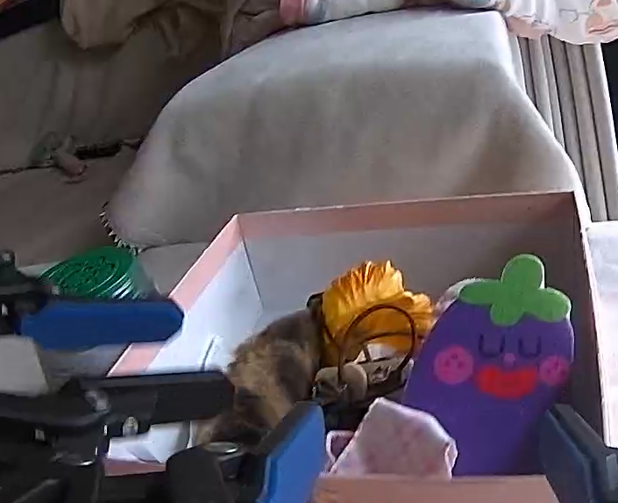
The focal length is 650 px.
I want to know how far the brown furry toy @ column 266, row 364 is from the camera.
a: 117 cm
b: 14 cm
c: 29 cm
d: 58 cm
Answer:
c: 29 cm
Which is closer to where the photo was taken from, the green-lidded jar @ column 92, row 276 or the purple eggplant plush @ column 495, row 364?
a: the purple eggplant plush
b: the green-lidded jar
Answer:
a: the purple eggplant plush
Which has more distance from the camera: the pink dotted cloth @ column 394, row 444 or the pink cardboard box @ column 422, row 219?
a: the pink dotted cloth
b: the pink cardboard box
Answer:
b: the pink cardboard box
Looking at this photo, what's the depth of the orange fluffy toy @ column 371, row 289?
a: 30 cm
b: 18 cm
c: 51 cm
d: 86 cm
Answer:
a: 30 cm
